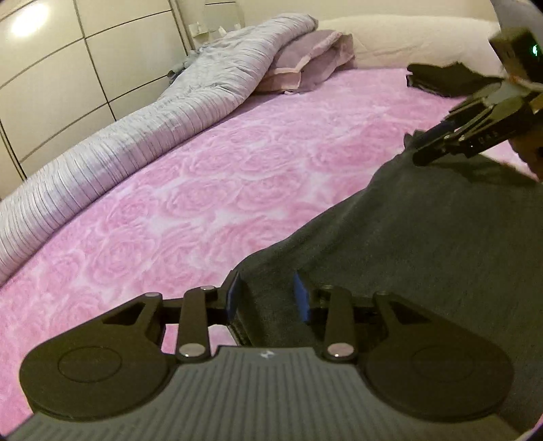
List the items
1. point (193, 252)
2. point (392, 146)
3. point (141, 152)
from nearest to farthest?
1. point (193, 252)
2. point (392, 146)
3. point (141, 152)

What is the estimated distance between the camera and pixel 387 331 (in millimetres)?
67

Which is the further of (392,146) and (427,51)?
(427,51)

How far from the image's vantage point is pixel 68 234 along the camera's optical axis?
0.410 meters

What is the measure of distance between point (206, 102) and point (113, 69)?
4.799 feet

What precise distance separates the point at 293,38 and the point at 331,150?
73.7 cm

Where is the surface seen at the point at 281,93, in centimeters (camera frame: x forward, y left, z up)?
(85.5, -4.2, 45.7)

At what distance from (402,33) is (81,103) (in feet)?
6.535

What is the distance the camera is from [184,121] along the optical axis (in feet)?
2.061

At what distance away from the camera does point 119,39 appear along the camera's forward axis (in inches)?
52.39

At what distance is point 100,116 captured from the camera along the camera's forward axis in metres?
1.461

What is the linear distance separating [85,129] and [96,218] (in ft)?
5.032

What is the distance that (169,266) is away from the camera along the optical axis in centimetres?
26.8

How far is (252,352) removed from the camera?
0.206ft

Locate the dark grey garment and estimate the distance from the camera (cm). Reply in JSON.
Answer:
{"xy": [424, 237], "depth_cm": 16.0}

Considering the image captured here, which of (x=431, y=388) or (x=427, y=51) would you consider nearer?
(x=431, y=388)

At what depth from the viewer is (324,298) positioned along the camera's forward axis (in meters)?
0.105

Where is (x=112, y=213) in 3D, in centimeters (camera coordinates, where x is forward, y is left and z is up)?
(42.4, 30.4, 1.0)
